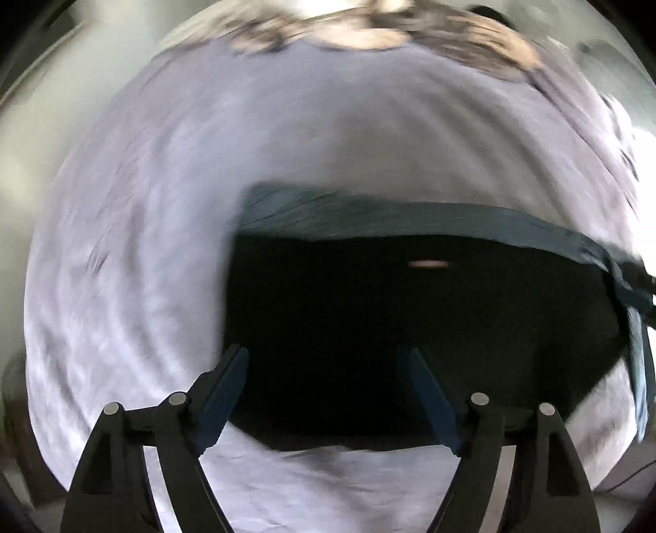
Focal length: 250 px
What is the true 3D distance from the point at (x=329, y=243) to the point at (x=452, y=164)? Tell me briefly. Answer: 0.176 m or so.
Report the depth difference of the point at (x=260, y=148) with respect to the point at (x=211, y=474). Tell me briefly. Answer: It's 0.090 m deeper.
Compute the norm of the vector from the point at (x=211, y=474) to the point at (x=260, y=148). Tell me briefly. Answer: Best guess: 0.324 m.
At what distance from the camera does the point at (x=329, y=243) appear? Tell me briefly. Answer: Close to 0.204 m.
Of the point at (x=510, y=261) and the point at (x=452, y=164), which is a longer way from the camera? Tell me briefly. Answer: My answer is the point at (x=452, y=164).
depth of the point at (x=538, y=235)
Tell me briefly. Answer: I'd estimate 0.206 m.
